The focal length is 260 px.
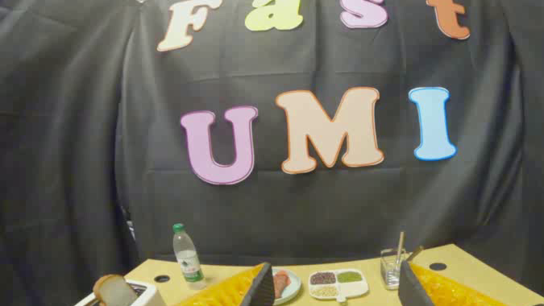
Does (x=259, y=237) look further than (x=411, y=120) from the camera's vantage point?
Yes

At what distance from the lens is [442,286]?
0.089 meters

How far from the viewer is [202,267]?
2.764 ft

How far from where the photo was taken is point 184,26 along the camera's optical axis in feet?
3.288

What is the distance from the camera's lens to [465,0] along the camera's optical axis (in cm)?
77.3

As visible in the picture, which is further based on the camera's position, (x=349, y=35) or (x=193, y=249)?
(x=349, y=35)

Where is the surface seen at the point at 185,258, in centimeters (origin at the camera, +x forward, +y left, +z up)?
(67.3, 26.4, -32.9)

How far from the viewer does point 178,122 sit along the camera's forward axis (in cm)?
99.7

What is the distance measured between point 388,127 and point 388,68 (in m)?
0.260

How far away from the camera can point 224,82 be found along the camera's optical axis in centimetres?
96.3

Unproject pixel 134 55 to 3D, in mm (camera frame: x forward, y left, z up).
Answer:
(1028, 672, 503)

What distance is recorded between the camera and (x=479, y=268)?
0.545m

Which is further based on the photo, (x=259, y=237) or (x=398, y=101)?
(x=259, y=237)

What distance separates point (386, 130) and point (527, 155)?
0.629 metres

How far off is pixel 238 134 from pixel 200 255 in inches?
22.72

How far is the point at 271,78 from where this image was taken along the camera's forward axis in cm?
93.1

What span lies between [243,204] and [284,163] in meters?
0.234

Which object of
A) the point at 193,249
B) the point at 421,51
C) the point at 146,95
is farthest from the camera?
the point at 146,95

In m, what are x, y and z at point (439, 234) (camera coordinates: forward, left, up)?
(0.786, -0.601, -0.351)

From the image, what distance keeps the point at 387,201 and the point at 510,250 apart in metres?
0.642

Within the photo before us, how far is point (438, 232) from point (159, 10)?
166.3cm

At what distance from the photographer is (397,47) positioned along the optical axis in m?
0.846

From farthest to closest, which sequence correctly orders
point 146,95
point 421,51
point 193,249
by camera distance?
point 146,95 → point 421,51 → point 193,249
